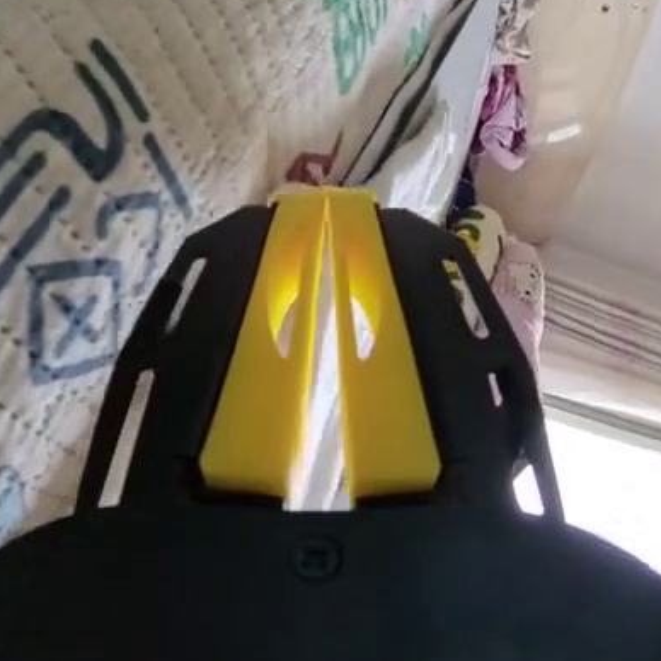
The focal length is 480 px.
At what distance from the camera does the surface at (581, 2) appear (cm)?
Approximately 170.5 cm

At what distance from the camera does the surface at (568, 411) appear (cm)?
Approximately 279.6 cm

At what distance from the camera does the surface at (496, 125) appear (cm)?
Approximately 204.8 cm

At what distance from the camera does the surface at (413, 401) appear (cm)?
Approximately 7.8 cm

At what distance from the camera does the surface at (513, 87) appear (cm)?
Approximately 196.4 cm

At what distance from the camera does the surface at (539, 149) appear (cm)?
Approximately 245.9 cm

